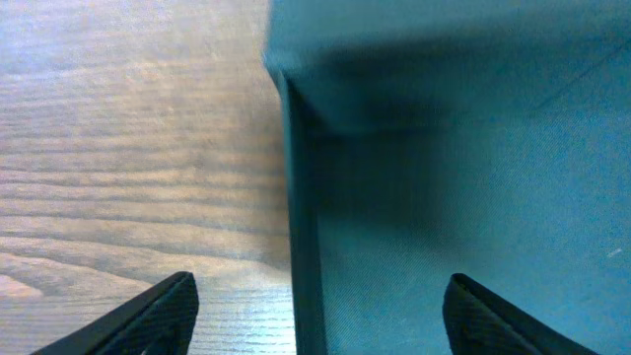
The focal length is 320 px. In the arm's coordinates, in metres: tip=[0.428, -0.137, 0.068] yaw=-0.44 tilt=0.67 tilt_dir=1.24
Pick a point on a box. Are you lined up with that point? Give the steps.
Box: pixel (456, 99)
Going straight down, the gripper lands at: (327, 271)
Error right in the image ≈ 0.060 m
Error up in the image ≈ 0.079 m
Image right, in the arm's axes = (cos(yaw), sin(yaw)) = (cos(-0.44), sin(-0.44)) = (0.905, -0.426)
Image up, in the arm's axes = (-sin(yaw), cos(yaw)) = (0.426, 0.905)
Move = error right · image right + error up · image up = 0.060 · (0.905, -0.426) + 0.079 · (0.426, 0.905) = (0.088, 0.046) m
Target = tip + move = (0.428, -0.137) + (0.088, 0.046) = (0.516, -0.091) m
Length of the move = √(0.088² + 0.046²) = 0.099 m
Lined up (within 0.02 m)? 0.099 ≥ 0.02, so no
